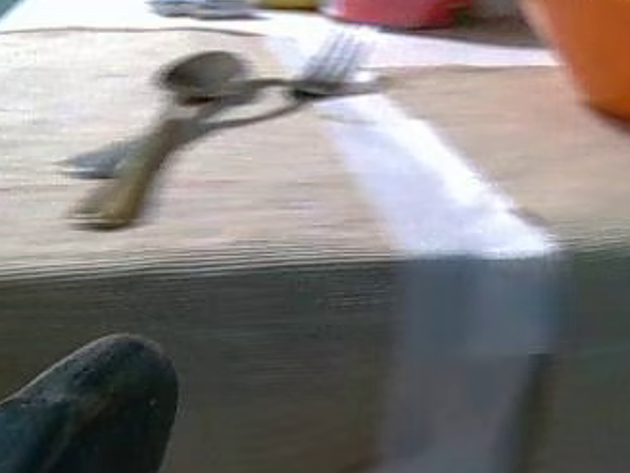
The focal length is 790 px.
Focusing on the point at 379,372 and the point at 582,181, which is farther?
the point at 582,181

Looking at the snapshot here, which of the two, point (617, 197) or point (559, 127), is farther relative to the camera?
point (559, 127)

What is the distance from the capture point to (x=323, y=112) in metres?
0.328

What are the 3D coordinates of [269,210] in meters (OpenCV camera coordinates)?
(-0.013, -0.007, 0.233)

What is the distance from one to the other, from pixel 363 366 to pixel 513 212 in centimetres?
6.7

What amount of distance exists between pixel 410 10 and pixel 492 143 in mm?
221

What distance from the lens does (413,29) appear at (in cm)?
49.7

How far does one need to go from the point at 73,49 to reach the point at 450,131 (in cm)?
20.9

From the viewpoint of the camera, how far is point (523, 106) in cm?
34.6

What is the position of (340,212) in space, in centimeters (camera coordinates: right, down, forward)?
(0.8, -0.7, 23.4)

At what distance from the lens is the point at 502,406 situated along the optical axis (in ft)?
0.795

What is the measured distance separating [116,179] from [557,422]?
161mm

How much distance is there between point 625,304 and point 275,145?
0.438 feet

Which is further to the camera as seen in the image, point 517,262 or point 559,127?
point 559,127

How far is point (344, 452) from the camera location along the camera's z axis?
23.9 centimetres

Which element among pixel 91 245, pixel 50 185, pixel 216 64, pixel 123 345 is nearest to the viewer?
pixel 123 345

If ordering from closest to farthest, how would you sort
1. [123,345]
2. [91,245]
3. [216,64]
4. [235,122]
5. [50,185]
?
[123,345] → [91,245] → [50,185] → [235,122] → [216,64]

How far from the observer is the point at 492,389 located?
0.780 ft

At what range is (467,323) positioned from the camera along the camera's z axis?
22.3cm

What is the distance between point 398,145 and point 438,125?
0.107ft

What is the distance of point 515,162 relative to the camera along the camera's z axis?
28.0 centimetres

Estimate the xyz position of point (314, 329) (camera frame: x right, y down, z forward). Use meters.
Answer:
(0.000, 0.026, 0.213)

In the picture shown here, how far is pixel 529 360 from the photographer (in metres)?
0.234
